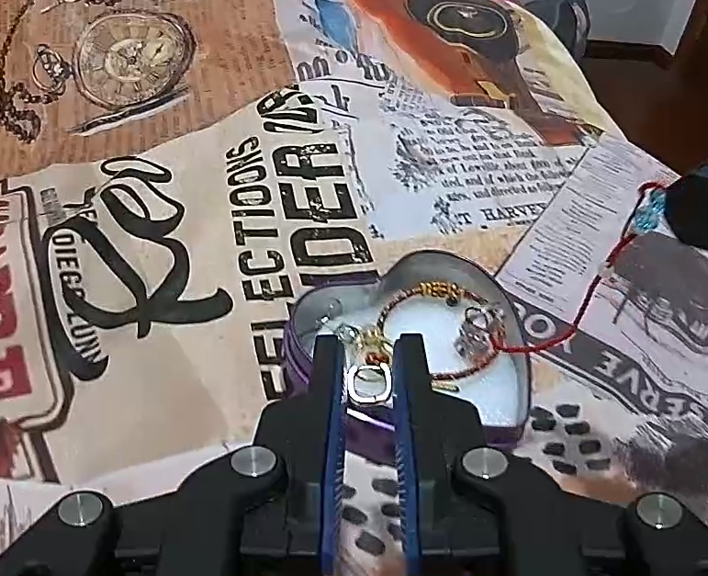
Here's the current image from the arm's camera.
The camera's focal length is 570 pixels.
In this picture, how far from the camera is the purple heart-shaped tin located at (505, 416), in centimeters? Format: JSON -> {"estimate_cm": 20.1}
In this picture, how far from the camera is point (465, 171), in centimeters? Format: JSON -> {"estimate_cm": 35.2}
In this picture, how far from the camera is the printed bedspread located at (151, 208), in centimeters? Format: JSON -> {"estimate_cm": 33.1}
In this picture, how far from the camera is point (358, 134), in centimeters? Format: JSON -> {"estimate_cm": 35.9}
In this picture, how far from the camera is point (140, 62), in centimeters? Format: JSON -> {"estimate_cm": 51.3}
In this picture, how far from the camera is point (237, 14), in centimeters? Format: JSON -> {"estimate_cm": 53.6}
